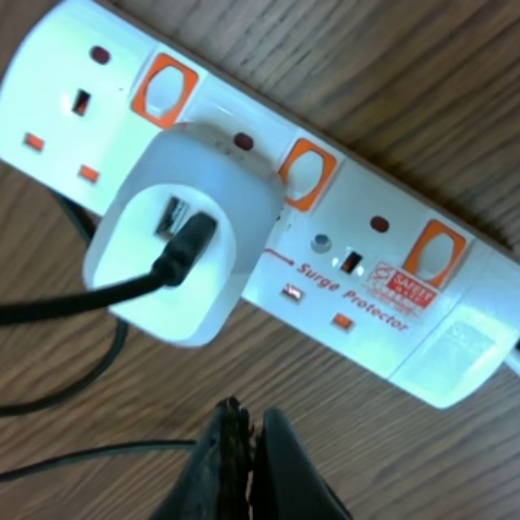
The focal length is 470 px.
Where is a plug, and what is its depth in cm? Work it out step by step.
Pixel: (192, 214)
Edges: (115, 196), (254, 266)
Size in the image = √((254 − 115)² + (266 − 196)²) = 156 px
Physical size ≈ 4.8 cm
Distance from the camera = focal length × physical size / size in the image = 470 × 4.8 / 156 = 14.5 cm
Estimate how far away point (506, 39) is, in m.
0.16
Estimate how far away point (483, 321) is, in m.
0.17
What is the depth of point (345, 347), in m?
0.18
